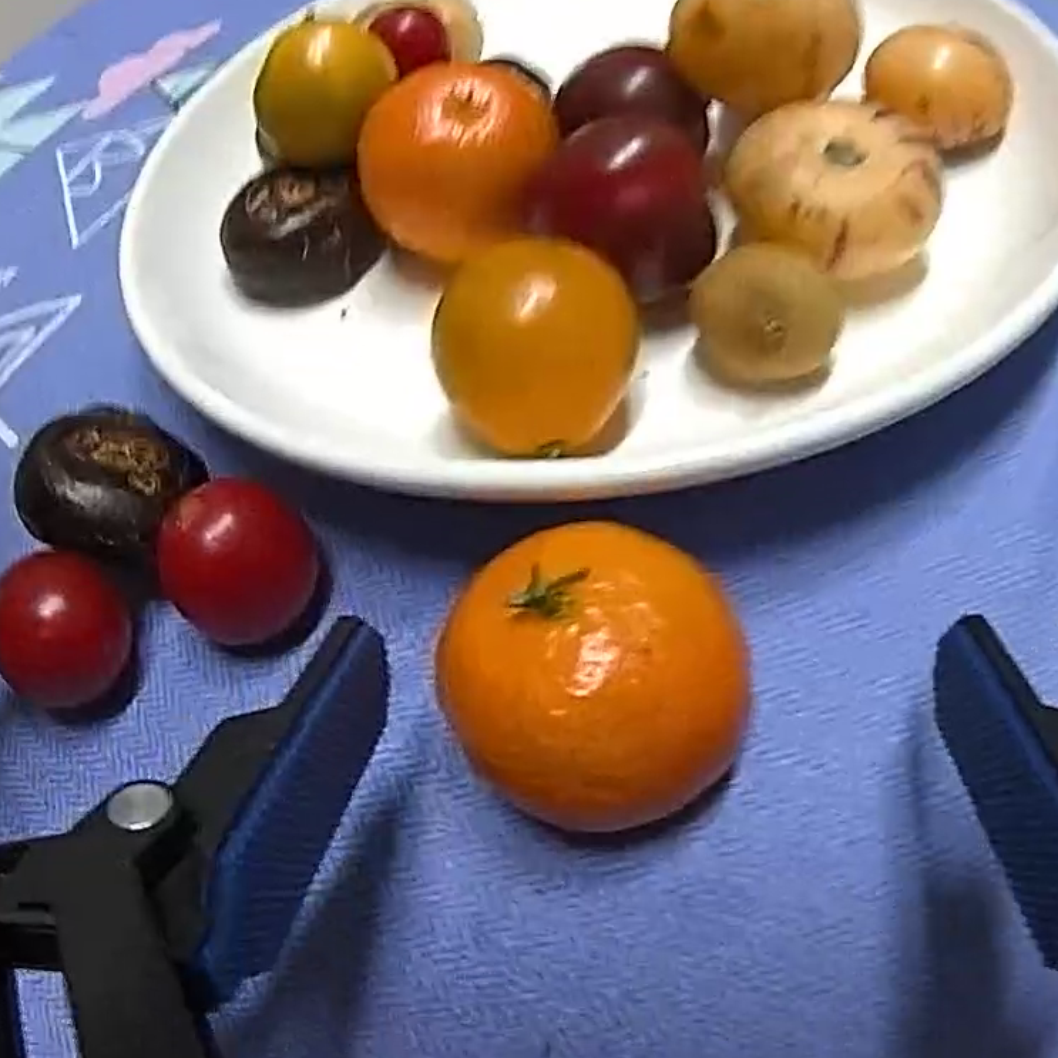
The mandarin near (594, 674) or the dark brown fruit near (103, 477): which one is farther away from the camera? The dark brown fruit.
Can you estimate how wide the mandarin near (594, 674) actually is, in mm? Approx. 43 millimeters.
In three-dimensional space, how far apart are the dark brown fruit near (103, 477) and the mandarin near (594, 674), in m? Approx. 0.108 meters.
